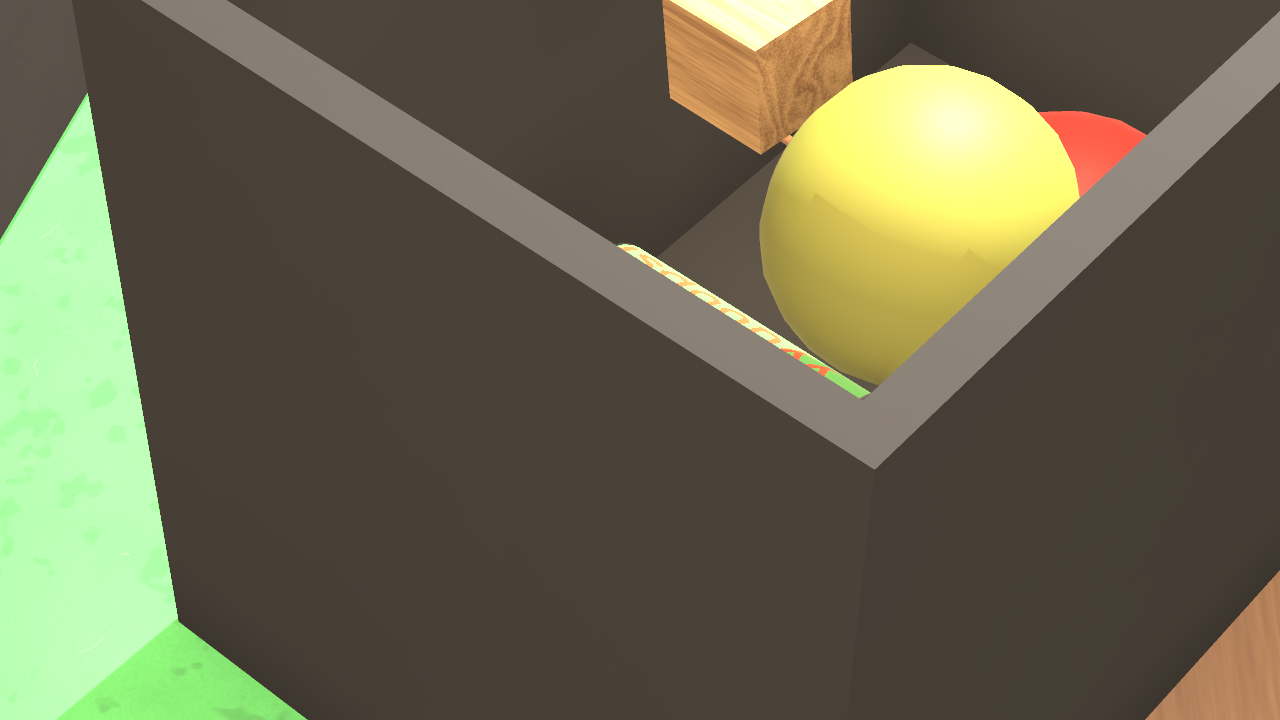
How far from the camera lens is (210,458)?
26.83 inches

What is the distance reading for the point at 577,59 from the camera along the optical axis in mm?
744

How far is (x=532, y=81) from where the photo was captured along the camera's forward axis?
732 millimetres

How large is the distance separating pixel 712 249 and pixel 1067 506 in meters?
0.254

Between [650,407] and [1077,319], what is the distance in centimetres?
7.9

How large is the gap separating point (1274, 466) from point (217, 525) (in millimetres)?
249

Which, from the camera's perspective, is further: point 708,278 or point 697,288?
point 708,278

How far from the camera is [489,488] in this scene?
59.9 centimetres

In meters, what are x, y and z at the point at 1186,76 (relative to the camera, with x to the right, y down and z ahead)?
(0.150, -0.078, 0.823)

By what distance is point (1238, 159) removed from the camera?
57.1 centimetres

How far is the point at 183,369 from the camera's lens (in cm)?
66.3

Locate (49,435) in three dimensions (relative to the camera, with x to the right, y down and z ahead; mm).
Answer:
(-156, 20, 794)

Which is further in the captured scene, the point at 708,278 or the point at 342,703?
the point at 708,278

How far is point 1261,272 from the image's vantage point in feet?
2.037

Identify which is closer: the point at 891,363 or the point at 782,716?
the point at 782,716

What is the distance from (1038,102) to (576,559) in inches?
12.86

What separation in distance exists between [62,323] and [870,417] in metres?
0.368

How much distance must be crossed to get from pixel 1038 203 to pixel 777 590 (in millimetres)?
161

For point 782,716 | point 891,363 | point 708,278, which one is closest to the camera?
point 782,716

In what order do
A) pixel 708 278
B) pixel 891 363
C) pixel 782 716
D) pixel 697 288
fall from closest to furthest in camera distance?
pixel 782 716 < pixel 891 363 < pixel 697 288 < pixel 708 278

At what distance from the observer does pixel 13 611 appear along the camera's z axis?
2.479 ft

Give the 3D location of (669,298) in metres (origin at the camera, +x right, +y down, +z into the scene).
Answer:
(0.005, -0.011, 0.528)

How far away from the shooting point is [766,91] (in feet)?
2.251
